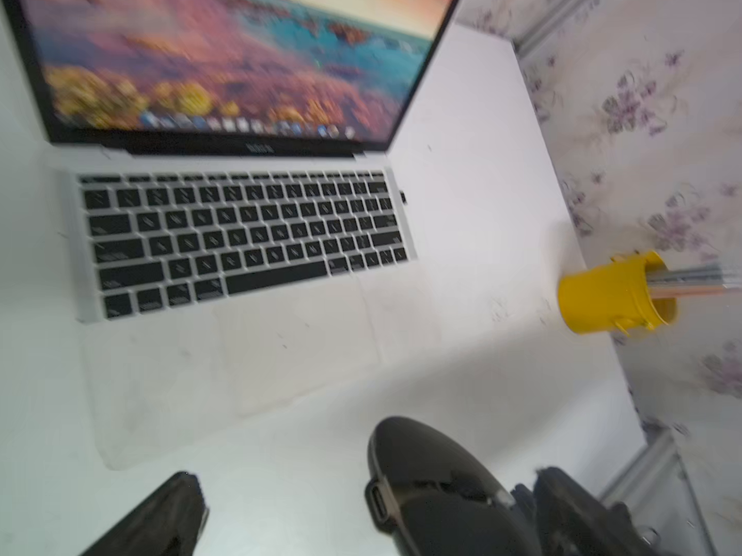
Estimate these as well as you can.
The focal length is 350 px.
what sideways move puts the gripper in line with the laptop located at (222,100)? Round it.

11cm left

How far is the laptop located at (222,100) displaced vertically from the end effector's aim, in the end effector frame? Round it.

9cm up

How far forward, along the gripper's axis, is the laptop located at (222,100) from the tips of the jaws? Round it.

24cm

